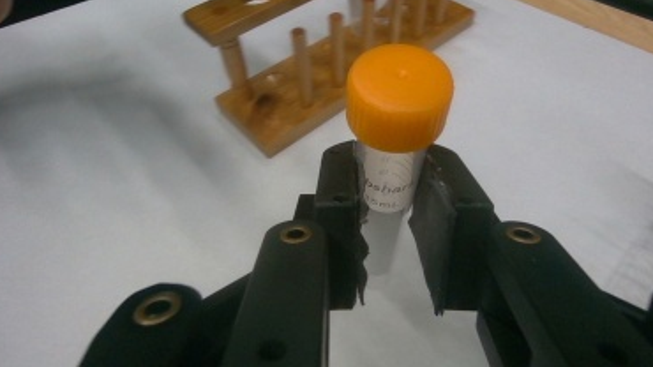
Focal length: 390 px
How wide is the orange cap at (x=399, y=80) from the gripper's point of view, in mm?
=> roughly 16mm
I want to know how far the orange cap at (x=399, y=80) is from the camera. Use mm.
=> Estimated at 60mm.
